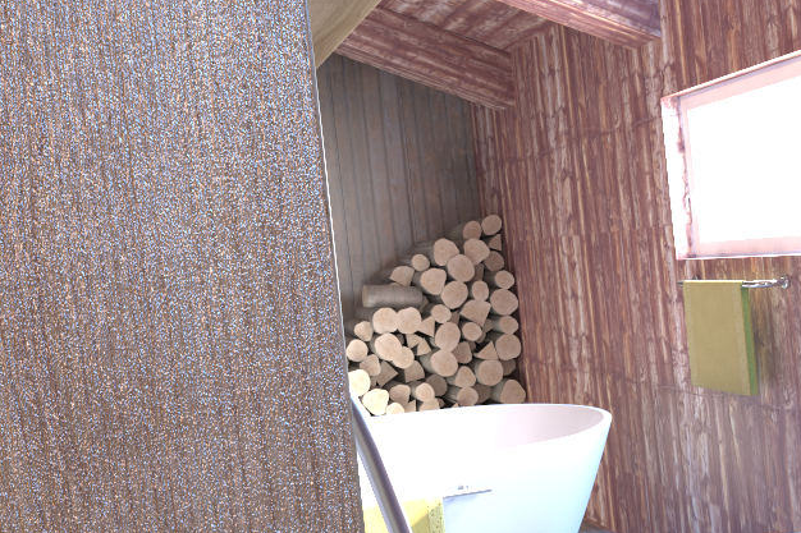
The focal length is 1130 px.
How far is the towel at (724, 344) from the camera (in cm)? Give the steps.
Endpoints: (714, 280), (724, 391)
Real span: about 36.2 cm
Span in the image = sqrt((724 - 714)^2 + (391 - 280)^2) = 111 px
Distance = focal length * real span / span in the image = 1130 * 36.2 / 111 = 368.5 cm
